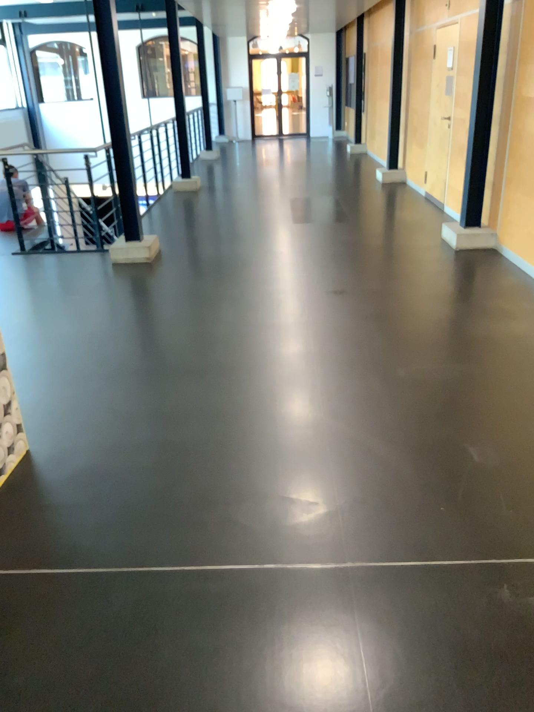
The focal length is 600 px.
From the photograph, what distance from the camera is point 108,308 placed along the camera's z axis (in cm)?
454

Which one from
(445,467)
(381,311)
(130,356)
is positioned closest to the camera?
(445,467)

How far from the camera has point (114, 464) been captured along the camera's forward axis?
265cm

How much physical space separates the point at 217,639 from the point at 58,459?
1.27 meters

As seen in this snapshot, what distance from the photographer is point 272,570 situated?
2.03 meters

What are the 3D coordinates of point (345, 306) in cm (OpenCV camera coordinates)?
(58, -31, 439)

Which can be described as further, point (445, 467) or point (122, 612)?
point (445, 467)

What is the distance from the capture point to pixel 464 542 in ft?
6.95

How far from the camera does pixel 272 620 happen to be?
1.84m

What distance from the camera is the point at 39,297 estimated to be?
4.84 meters

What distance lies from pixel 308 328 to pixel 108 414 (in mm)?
1532

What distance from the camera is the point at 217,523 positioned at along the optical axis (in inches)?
89.1

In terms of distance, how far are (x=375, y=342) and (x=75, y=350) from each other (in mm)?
1922

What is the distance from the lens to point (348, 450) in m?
2.68

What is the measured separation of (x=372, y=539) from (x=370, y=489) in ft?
0.97

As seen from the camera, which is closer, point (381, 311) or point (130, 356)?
point (130, 356)

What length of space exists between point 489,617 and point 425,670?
0.29 meters

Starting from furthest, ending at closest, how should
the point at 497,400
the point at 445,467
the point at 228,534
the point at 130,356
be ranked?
the point at 130,356
the point at 497,400
the point at 445,467
the point at 228,534

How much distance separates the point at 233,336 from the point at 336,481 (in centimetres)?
168

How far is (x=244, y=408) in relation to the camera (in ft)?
10.1

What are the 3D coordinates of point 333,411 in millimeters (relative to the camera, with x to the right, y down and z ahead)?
(342, 320, 3010)

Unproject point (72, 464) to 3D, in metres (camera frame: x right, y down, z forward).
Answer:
(-0.86, 0.52, 2.66)

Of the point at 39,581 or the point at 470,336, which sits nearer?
the point at 39,581
